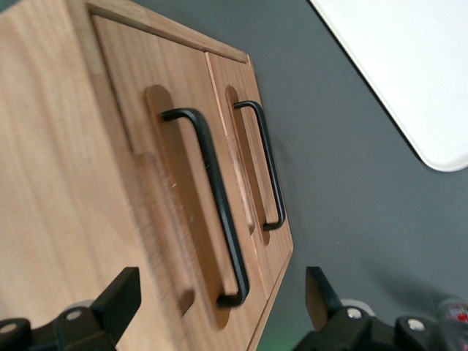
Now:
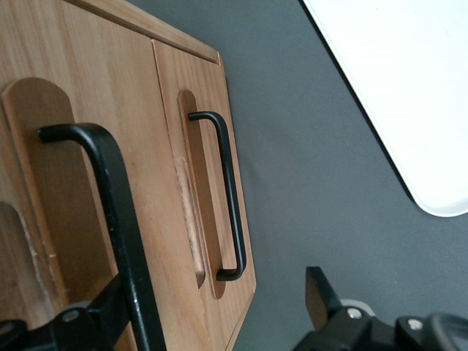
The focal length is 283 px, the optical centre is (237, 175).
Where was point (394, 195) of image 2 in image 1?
[405, 158]
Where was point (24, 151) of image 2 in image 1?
[157, 125]
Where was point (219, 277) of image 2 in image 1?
[265, 228]
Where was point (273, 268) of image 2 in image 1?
[306, 231]
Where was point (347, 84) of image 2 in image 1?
[356, 69]
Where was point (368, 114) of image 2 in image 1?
[376, 91]
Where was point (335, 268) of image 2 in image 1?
[360, 226]
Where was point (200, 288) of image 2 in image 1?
[252, 235]
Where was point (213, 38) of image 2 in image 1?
[242, 43]
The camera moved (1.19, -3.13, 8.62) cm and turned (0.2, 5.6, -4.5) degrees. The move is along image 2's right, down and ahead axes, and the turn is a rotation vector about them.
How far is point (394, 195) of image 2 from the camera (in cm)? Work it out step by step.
Match in image 1: (405, 158)
Lens distortion: small
Without the rotation = (405, 158) rotated by (-0.2, -5.6, 4.5) degrees = (370, 171)
Shift in x = 370 − 394 = -24 px
Pixels from centre = 370 − 237 = 133 px
Depth = (focal length × move right − pixels from centre × move ahead) / shift = (283 × 1.19 − 133 × 8.62) / (-24) = (336.77 − 1146.46) / (-24) = -809.69 / (-24) = 33.7 cm
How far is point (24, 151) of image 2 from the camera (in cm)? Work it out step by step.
Match in image 1: (157, 125)
Lens distortion: small
Without the rotation = (157, 125) rotated by (-0.2, -5.6, 4.5) degrees = (131, 117)
Shift in x = 131 − 24 = 107 px
Pixels from centre = 131 − 237 = -106 px
Depth = (focal length × move right − pixels from centre × move ahead) / shift = (283 × 1.19 − (-106) × 8.62) / 107 = (336.77 − (-913.72)) / 107 = 1250.49 / 107 = 11.7 cm
